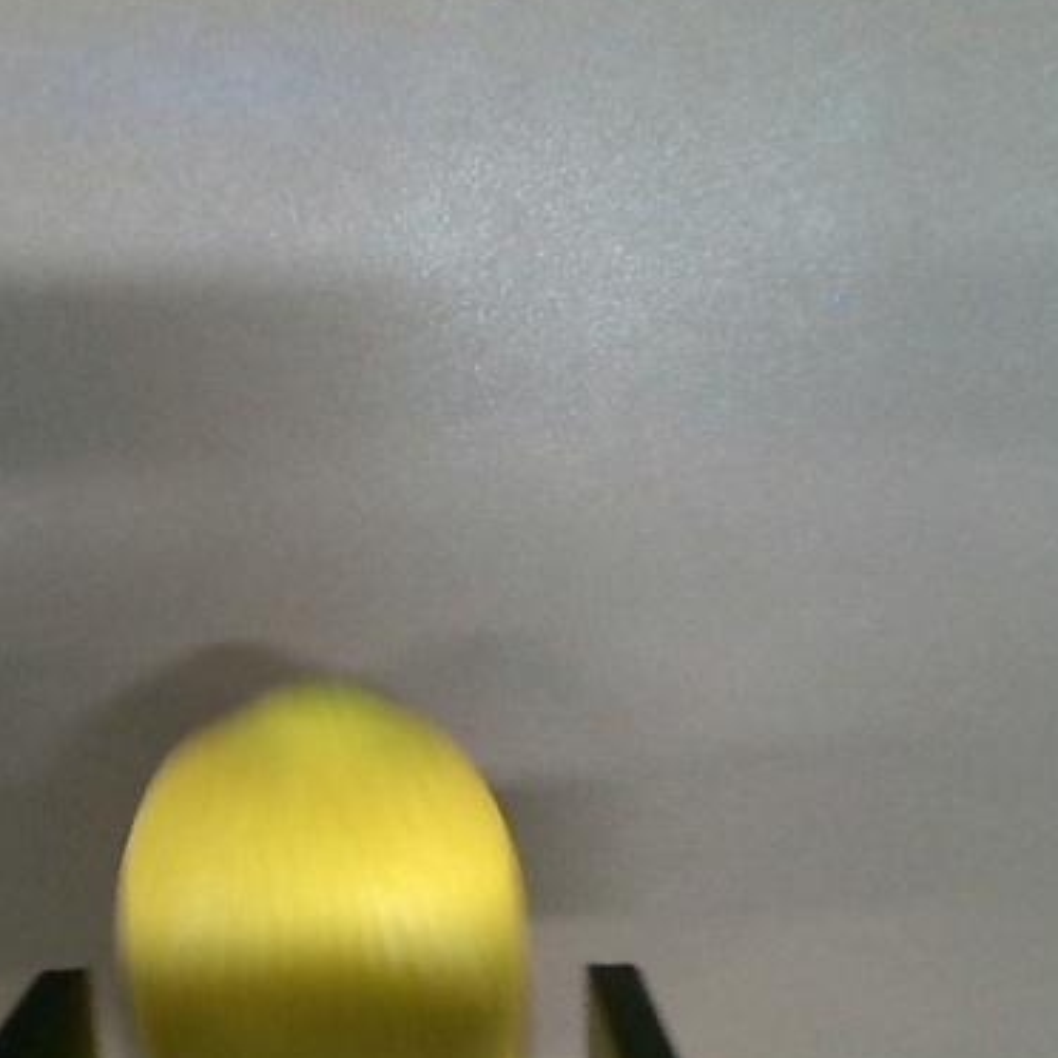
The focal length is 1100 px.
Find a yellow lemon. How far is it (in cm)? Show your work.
Location: (322, 908)
Edge pixels: (130, 997), (522, 899)
Apparent size = √((522 - 130)² + (997 - 899)²) = 404 px
Physical size ≈ 6.1 cm
Depth = focal length × physical size / apparent size = 1100 × 6.1 / 404 = 16.6 cm
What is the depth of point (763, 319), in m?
0.180
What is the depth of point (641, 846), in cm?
20.4
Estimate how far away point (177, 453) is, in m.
0.177
